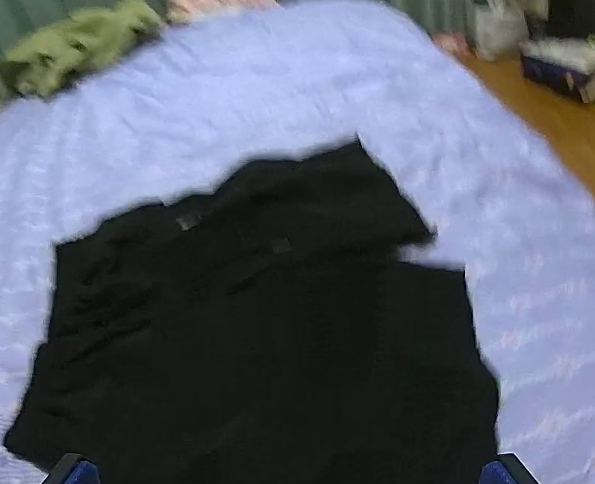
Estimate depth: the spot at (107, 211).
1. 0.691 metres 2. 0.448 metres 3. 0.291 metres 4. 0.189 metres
1
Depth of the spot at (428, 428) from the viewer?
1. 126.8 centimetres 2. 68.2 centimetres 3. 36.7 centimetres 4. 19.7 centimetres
3
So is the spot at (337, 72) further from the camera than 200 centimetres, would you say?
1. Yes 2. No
2
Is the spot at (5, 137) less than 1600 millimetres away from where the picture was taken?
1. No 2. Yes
2
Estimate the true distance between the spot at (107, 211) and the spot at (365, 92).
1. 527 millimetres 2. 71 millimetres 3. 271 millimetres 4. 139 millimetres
1
